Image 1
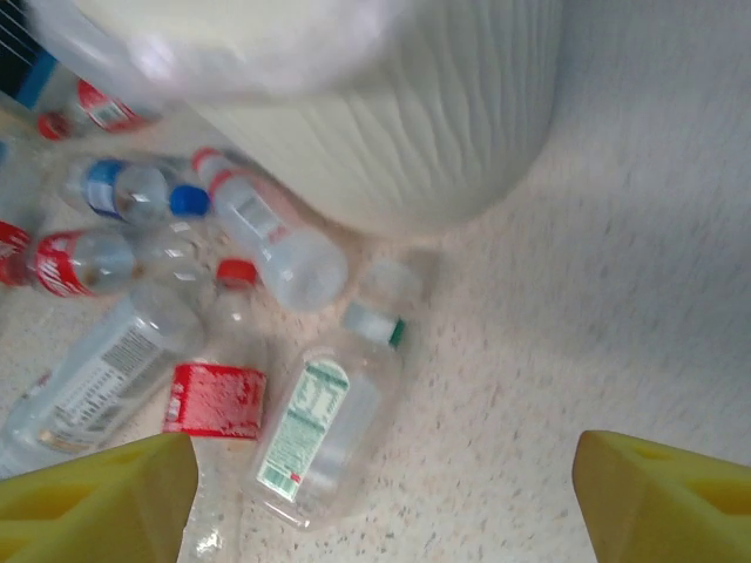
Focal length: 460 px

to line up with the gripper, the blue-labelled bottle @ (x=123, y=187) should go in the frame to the right.
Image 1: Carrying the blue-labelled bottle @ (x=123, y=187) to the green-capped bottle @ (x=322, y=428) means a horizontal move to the right in the frame.
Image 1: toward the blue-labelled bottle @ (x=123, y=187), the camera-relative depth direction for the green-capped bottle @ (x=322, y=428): farther
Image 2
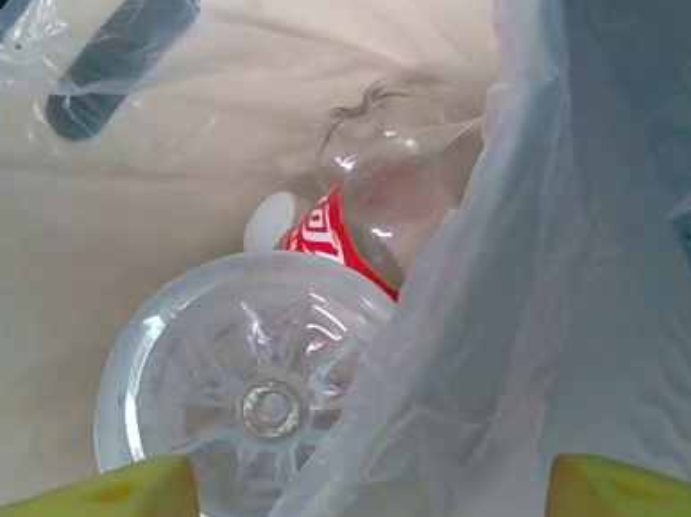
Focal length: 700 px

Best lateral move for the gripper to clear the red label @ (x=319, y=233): right.
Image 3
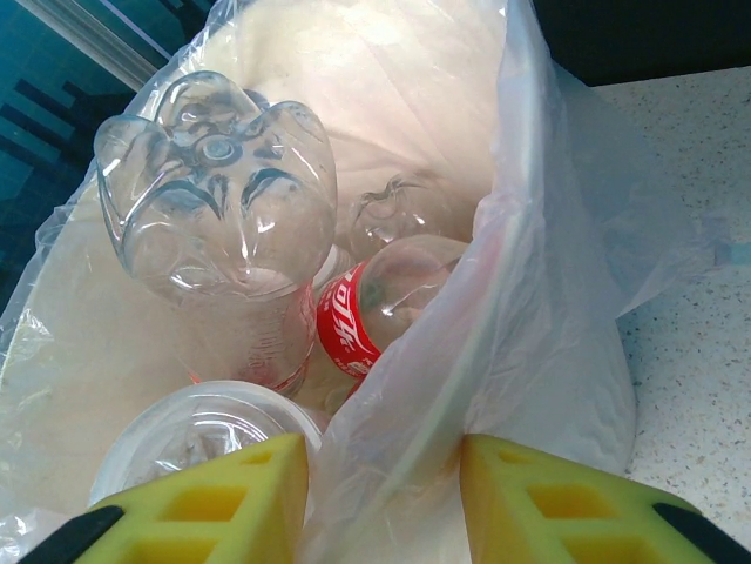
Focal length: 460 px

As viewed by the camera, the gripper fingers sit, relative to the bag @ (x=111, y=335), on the right.
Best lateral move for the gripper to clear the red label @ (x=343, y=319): right.
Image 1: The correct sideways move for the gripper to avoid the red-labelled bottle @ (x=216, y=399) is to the right.
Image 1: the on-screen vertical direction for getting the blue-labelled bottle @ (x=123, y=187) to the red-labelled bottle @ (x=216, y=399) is down
